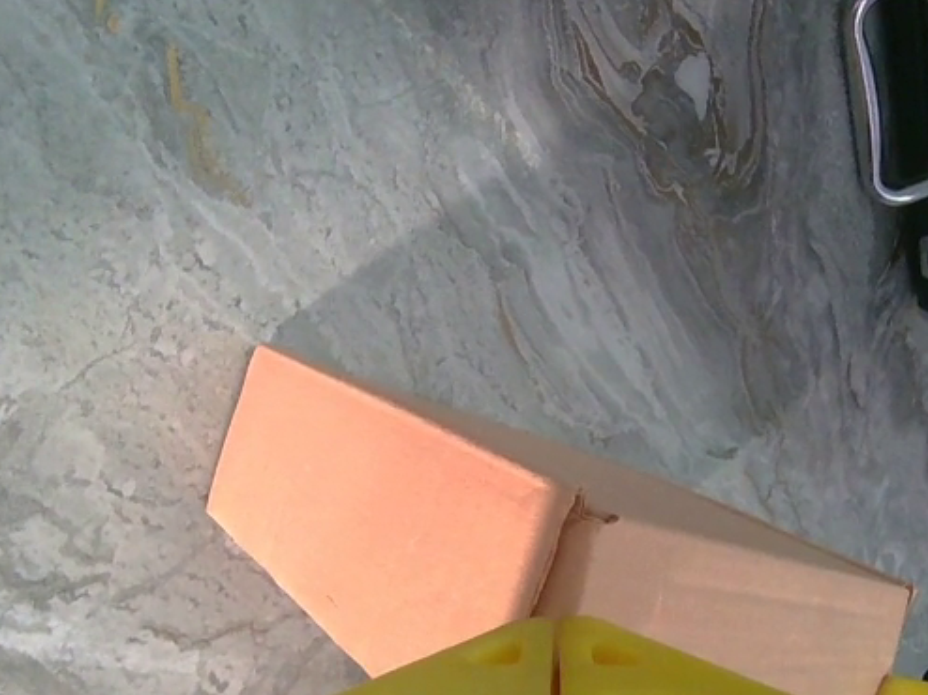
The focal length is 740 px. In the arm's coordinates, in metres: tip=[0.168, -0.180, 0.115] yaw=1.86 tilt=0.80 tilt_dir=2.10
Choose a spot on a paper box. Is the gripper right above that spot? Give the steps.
Paper box: at (401, 511)
Where the gripper would land: (417, 572)
Gap right in the picture ≈ 0.001 m
Gap up in the picture ≈ 0.008 m
Picture right, in the arm's axes = (cos(yaw), sin(yaw)) = (cos(1.86), sin(1.86)) = (-0.285, 0.958)
Picture up, in the arm's axes = (-sin(yaw), cos(yaw)) = (-0.958, -0.285)
Move = gap right * picture right + gap up * picture up = 0.001 * (-0.285, 0.958) + 0.008 * (-0.958, -0.285) = (-0.008, -0.001) m
Target = tip + move = (0.168, -0.180) + (-0.008, -0.001) = (0.160, -0.181) m
Length of the move = sqrt((-0.008)^2 + (-0.001)^2) = 0.008 m
Lined up (within 0.02 m)? 0.008 < 0.02, so yes
